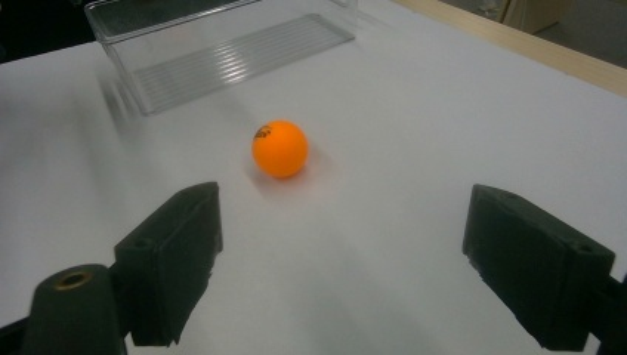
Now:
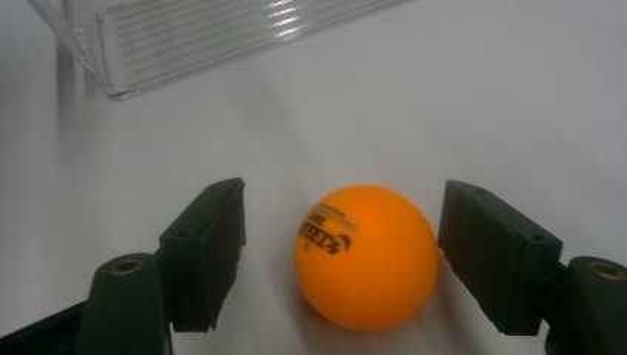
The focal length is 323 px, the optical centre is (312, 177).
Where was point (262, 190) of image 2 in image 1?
[235, 145]
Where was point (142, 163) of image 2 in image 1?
[170, 141]
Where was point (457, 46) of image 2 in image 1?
[332, 76]
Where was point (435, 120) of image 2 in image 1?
[319, 109]
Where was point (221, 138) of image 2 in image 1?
[211, 127]
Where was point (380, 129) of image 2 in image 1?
[292, 115]
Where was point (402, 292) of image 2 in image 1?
[291, 151]
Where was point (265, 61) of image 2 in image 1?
[231, 91]
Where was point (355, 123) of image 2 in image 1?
[280, 114]
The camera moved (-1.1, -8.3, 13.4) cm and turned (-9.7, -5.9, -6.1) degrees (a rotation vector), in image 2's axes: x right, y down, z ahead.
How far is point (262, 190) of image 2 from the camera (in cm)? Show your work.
In image 1: (235, 145)
Lens distortion: small
Corrected for the turn = (235, 145) rotated by (9.7, 5.9, 6.1) degrees = (274, 83)
Parallax in y = 83 - 190 = -107 px
Pixels from centre = 83 - 177 = -94 px
Depth = (focal length × move down - pixels from centre × move ahead) / parallax = (323 × (-8.3) - (-94) × 13.4) / (-107) = (-2680.9 - (-1259.6)) / (-107) = -1421.3 / (-107) = 13.3 cm
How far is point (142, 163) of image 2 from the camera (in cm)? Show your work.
In image 1: (170, 141)
Lens distortion: small
Corrected for the turn = (170, 141) rotated by (9.7, 5.9, 6.1) degrees = (211, 73)
Parallax in y = 73 - 163 = -90 px
Pixels from centre = 73 - 177 = -104 px
Depth = (focal length × move down - pixels from centre × move ahead) / parallax = (323 × (-8.3) - (-104) × 13.4) / (-90) = (-2680.9 - (-1393.6)) / (-90) = -1287.3 / (-90) = 14.3 cm
